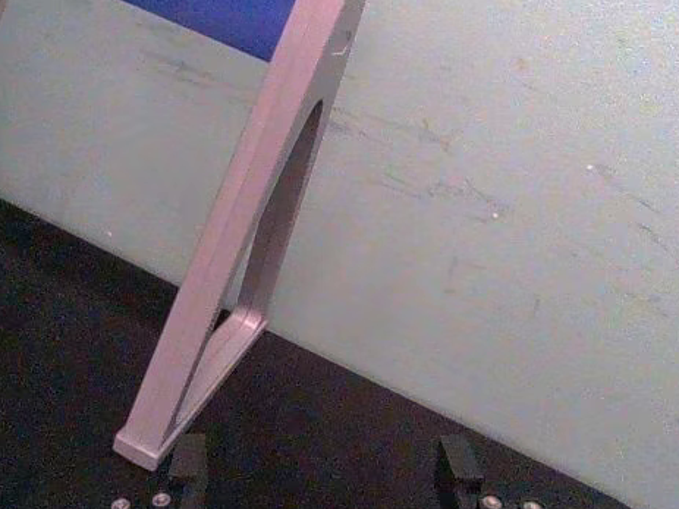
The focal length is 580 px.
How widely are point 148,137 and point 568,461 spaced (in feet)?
1.29

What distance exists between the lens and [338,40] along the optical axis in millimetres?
267

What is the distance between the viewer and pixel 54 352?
0.34 meters

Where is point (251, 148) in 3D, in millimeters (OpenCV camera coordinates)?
(-40, -48, 262)

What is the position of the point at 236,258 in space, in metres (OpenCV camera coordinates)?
(-0.049, 0.002, 0.270)

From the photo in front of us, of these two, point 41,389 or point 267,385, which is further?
point 267,385

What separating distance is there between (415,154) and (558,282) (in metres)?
0.13

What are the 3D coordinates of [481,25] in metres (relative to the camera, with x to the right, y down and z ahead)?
(0.085, -0.137, 0.356)

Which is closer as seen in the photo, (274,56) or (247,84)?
(274,56)

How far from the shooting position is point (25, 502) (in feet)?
0.82

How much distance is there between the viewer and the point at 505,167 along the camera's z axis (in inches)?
14.93

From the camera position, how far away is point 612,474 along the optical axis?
42.8 centimetres

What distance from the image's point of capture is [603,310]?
1.295ft

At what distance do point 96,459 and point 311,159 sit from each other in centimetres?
19.8

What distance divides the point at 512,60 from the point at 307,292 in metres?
0.21

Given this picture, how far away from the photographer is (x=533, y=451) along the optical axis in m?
0.43

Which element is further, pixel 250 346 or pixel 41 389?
pixel 250 346

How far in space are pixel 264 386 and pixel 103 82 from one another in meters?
0.25

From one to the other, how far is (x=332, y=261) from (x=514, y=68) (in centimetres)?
17.3

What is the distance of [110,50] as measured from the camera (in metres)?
0.41

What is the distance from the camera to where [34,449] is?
273mm
